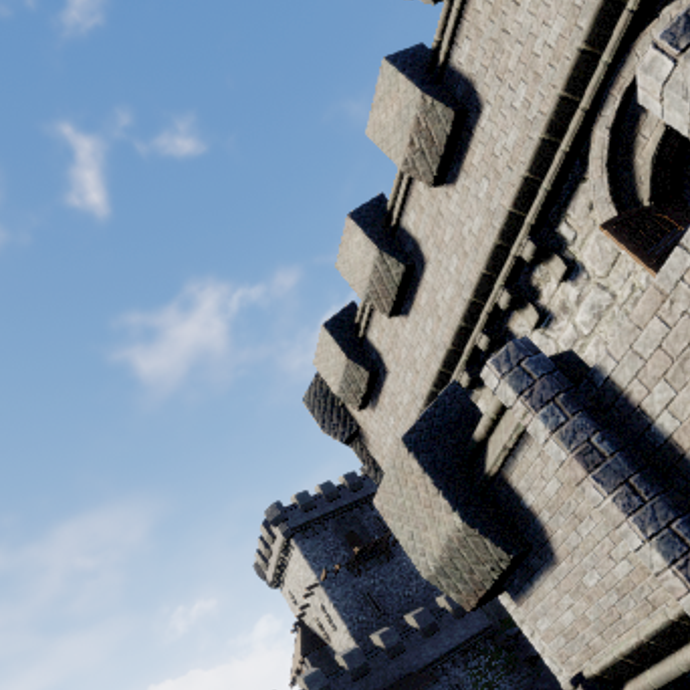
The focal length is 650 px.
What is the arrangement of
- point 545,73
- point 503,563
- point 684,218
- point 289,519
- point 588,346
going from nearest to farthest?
point 503,563 < point 684,218 < point 545,73 < point 588,346 < point 289,519

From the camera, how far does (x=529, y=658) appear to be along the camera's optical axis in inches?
1696

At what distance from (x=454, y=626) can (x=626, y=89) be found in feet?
141

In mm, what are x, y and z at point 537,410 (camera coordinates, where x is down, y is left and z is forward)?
(623, -1805, 5838)

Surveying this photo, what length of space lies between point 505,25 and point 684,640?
847cm

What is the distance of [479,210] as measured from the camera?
10976 mm

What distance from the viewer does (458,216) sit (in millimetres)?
11426

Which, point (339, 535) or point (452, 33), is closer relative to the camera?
point (452, 33)

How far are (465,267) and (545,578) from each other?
6.44m

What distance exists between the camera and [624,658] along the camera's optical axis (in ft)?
18.3

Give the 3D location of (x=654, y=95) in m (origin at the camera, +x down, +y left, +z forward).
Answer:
(-1.63, -2.08, 4.41)

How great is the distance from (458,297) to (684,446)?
22.8 ft

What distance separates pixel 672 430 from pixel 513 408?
4.67ft

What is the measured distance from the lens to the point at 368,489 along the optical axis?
5834 centimetres

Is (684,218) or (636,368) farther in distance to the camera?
(684,218)

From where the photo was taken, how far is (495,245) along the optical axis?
424 inches

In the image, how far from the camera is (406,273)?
41.8ft

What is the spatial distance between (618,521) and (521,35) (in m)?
7.22

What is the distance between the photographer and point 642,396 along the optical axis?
5.44 metres

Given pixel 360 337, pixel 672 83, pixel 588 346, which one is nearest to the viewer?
pixel 672 83

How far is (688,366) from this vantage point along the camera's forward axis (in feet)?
16.5

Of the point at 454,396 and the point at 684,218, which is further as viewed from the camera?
the point at 684,218

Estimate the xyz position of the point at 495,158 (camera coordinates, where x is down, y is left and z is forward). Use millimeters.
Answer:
(-2858, -2407, 10435)
